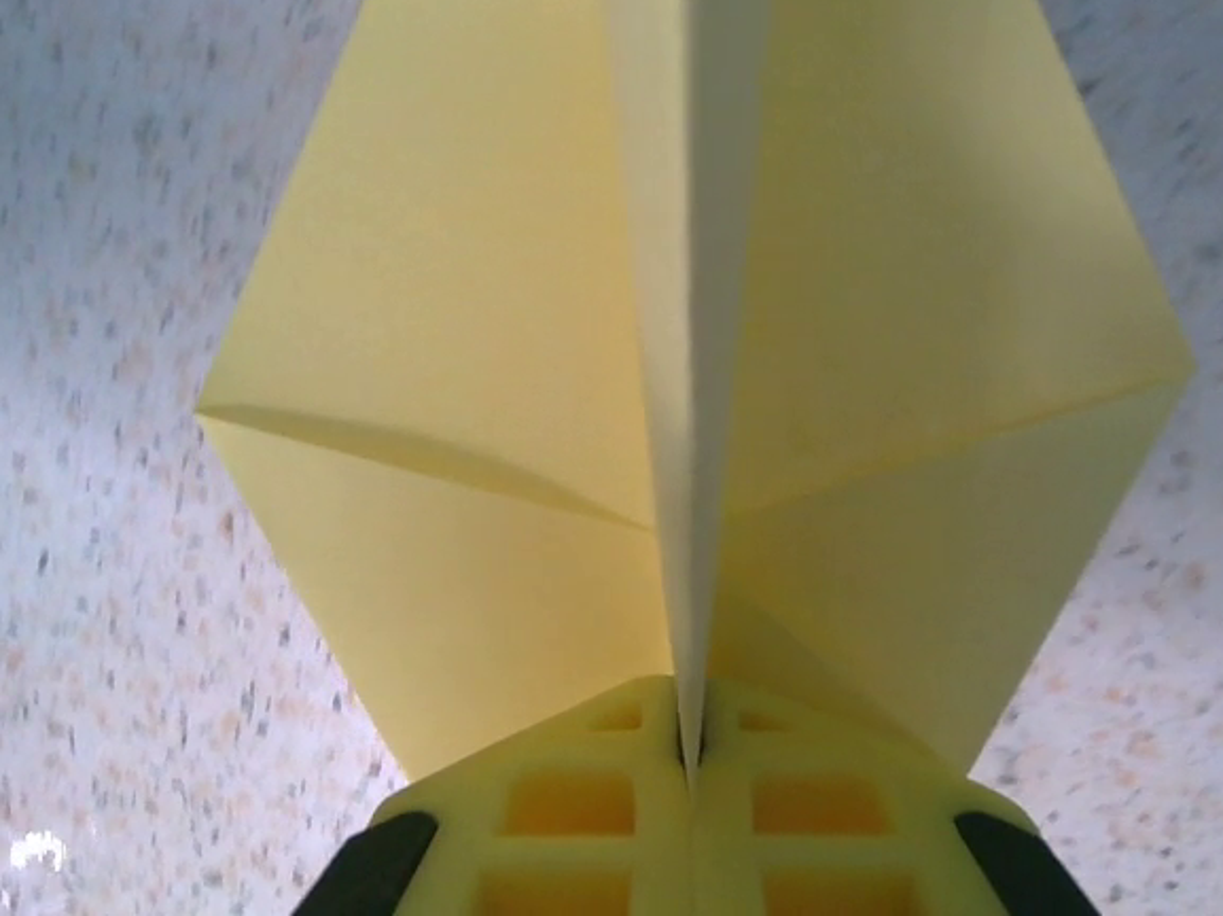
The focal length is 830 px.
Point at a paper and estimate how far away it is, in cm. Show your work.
Position in the image: (639, 206)
Edge pixels: (227, 337), (1179, 337)
Span in pixels = 1179 - 227 = 952 px
True span ≈ 9.3 cm
Distance from the camera = focal length × true span / span in pixels = 830 × 9.3 / 952 = 8.1 cm
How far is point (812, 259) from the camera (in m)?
0.079
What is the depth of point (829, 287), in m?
0.079
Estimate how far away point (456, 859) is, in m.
0.057
